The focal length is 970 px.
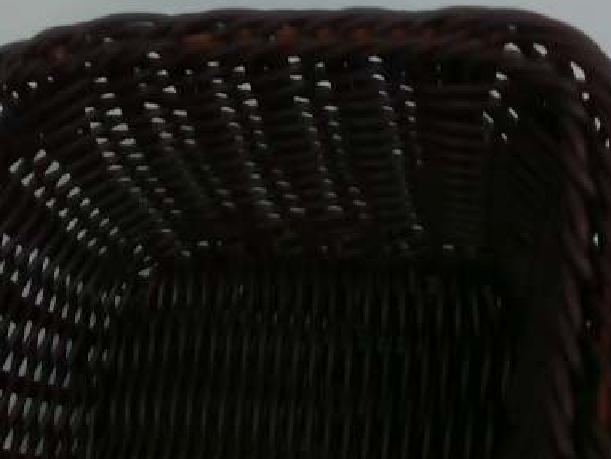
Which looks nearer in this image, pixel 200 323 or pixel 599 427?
pixel 599 427

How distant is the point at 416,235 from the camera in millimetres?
311

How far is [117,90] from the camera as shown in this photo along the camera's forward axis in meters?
0.278

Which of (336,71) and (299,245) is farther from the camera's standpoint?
(299,245)

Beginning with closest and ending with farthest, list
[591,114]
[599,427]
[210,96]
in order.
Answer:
[599,427] → [591,114] → [210,96]

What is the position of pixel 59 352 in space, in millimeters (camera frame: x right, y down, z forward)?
(-81, 41, 317)

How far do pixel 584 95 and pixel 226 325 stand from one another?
14.9cm

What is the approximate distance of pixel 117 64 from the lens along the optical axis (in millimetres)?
270

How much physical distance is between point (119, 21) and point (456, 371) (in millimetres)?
143

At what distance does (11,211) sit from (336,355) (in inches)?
4.37

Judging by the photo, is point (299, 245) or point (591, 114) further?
point (299, 245)

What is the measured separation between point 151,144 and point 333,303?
7.9cm

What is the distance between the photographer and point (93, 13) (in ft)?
1.382

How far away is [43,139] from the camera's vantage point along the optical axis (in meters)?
0.291

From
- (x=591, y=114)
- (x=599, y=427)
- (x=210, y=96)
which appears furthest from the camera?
(x=210, y=96)

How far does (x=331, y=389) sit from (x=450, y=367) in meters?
0.037

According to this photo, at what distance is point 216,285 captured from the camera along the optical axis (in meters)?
0.333

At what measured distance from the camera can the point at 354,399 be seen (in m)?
0.300

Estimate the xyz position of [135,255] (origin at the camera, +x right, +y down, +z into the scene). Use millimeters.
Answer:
(-61, 9, 343)

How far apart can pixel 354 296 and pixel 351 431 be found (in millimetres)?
45

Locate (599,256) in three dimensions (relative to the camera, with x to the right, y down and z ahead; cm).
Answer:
(6.0, 0.6, 20.2)

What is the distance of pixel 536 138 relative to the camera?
0.241 meters

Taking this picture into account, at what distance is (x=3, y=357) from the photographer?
0.294 m
